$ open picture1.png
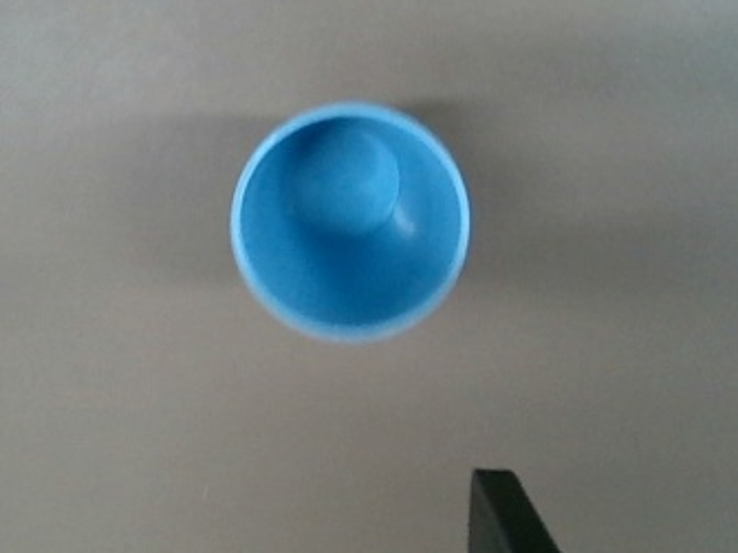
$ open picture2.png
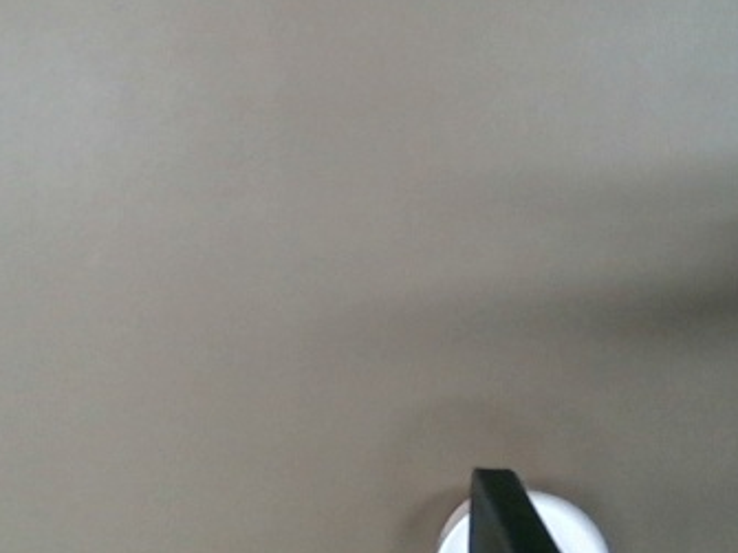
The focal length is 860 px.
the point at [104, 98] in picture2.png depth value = 0.585 meters.
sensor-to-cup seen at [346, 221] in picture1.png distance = 0.399 meters.
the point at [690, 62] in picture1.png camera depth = 0.395 meters.
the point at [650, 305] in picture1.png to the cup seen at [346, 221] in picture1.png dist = 0.150 meters.
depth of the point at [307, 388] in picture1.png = 0.422 meters.
